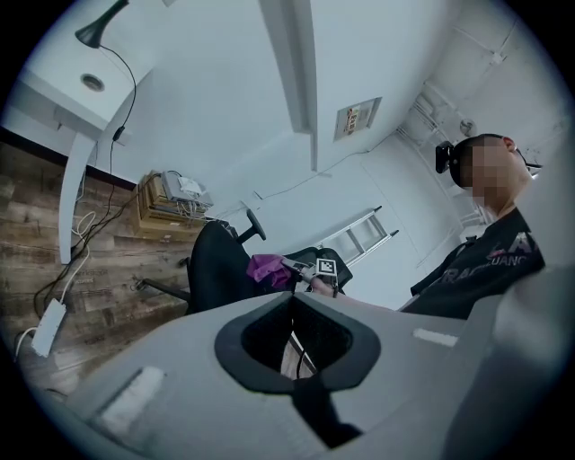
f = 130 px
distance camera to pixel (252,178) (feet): 4
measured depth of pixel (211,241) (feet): 2
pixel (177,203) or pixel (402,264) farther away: pixel (402,264)
